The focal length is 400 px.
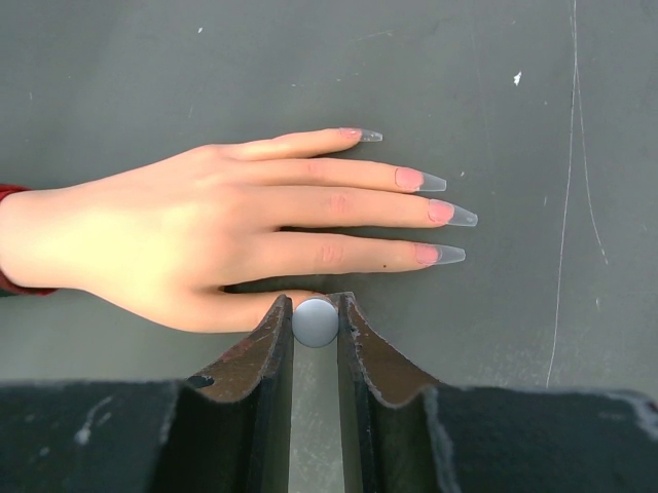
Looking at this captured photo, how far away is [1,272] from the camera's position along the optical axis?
17.6cm

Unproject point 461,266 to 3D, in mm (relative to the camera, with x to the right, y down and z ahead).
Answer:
(58, 7, 177)

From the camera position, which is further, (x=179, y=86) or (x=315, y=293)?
(x=179, y=86)

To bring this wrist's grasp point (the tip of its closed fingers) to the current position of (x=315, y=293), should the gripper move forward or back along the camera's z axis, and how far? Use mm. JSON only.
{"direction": "forward", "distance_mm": 29}

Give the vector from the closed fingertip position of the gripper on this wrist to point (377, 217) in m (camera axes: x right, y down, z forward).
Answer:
(0.025, -0.034, 0.025)

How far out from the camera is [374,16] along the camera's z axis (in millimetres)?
203

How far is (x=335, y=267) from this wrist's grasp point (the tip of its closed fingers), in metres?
0.026

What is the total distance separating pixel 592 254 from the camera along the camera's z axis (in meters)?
0.168

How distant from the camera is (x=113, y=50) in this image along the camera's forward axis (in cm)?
23.2

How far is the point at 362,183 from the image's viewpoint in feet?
0.586

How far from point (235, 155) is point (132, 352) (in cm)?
11.2

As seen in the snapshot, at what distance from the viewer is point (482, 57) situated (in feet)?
0.621

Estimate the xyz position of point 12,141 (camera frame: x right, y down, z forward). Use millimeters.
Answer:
(-187, -64, 236)

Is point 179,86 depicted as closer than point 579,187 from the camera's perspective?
No

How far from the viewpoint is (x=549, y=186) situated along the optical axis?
175 mm

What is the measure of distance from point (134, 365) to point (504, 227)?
7.42 inches

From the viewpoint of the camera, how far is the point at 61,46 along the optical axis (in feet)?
0.787

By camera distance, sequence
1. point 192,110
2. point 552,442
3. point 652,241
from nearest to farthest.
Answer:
point 552,442 → point 652,241 → point 192,110

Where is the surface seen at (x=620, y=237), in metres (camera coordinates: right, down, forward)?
(0.122, -0.005, 0.167)

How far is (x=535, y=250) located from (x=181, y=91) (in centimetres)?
19.5

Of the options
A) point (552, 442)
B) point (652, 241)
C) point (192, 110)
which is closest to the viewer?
point (552, 442)

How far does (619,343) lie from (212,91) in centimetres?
22.4

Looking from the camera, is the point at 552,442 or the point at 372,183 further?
the point at 372,183

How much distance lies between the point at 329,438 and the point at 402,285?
7.5 centimetres

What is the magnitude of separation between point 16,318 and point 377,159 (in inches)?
8.30

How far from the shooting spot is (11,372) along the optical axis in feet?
0.698

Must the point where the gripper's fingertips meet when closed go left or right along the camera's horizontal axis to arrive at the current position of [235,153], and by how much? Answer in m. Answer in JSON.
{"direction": "left", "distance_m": 0.038}
